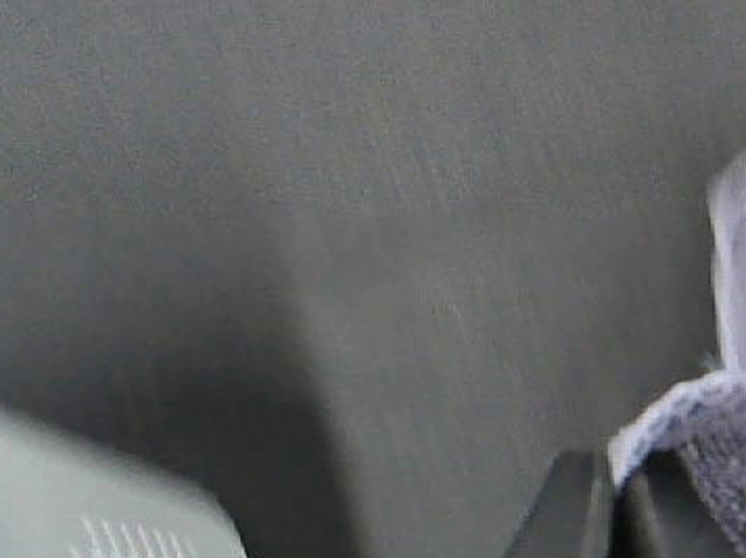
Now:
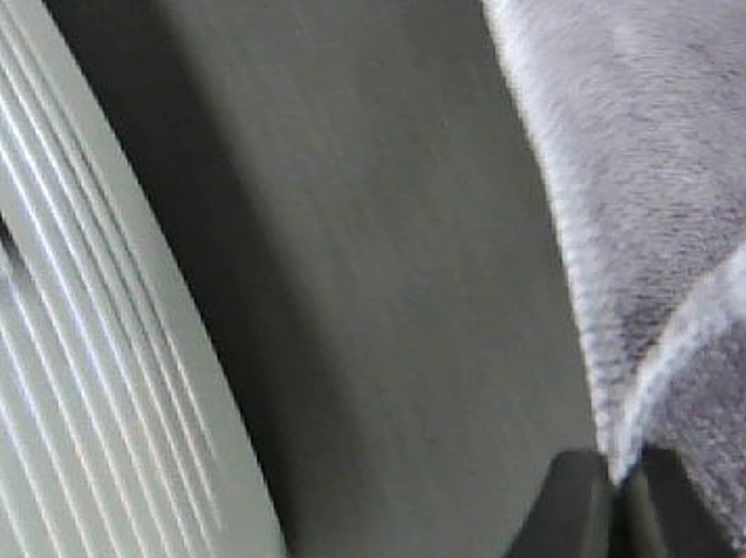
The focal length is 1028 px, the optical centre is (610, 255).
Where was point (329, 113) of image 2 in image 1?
out of view
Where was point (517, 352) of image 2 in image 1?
out of view
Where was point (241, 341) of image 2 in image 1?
out of view
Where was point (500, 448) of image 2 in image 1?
out of view
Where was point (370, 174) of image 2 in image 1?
out of view
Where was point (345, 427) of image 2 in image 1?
out of view
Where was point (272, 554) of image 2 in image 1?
out of view
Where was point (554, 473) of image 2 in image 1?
on the gripper
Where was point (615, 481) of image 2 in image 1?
on the gripper
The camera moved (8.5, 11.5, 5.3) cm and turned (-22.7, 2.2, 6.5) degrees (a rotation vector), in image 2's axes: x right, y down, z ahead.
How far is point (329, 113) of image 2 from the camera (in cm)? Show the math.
Same point in image 1: out of view, so can't triangulate
Estimated depth ≈ 35.3 cm
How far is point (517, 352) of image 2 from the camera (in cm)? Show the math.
Same point in image 1: out of view, so can't triangulate
Estimated depth ≈ 35.1 cm
